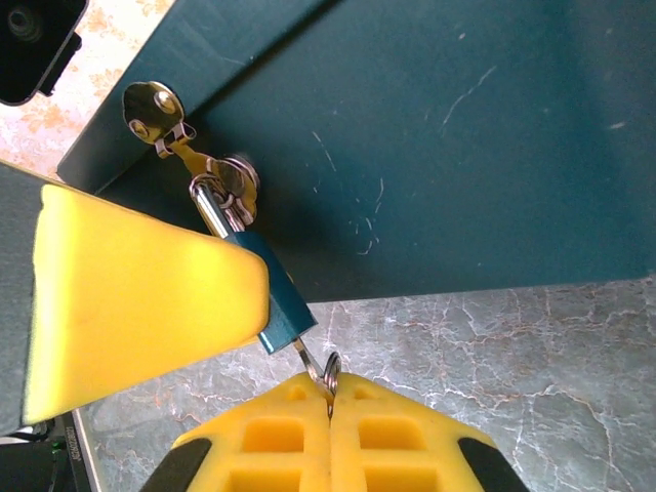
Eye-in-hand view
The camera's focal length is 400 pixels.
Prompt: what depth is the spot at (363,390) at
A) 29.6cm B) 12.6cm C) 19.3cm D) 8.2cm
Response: D

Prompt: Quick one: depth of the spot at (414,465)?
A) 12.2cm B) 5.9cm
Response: B

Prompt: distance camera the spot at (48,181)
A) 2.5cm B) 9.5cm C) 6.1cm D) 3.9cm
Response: C

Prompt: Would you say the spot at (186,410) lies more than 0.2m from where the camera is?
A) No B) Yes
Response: B

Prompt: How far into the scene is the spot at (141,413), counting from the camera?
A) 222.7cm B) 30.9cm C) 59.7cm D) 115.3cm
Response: B

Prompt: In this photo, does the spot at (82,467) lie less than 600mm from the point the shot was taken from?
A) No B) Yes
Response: B

